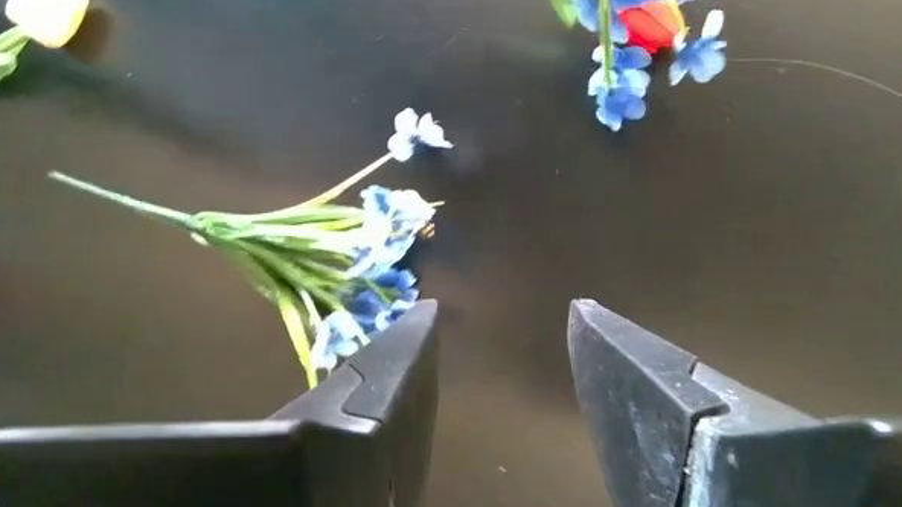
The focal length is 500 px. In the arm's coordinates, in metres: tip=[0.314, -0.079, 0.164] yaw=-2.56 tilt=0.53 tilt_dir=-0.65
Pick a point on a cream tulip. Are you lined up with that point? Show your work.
Cream tulip: at (47, 5)
Spot straight below the gripper: (544, 313)
Gap right in the image ≈ -0.324 m
Gap up in the image ≈ 0.202 m
Image right, in the arm's axes = (cos(yaw), sin(yaw)) = (cos(-2.56), sin(-2.56)) = (-0.836, -0.549)
Image up, in the arm's axes = (-sin(yaw), cos(yaw)) = (0.549, -0.836)
Move = gap right × image right + gap up × image up = -0.324 × (-0.836, -0.549) + 0.202 × (0.549, -0.836) = (0.382, 0.009) m
Target = tip + move = (0.314, -0.079) + (0.382, 0.009) = (0.696, -0.070) m
Distance to move = √(0.382² + 0.009²) = 0.382 m
Lined up (within 0.02 m)? 0.382 ≥ 0.02, so no
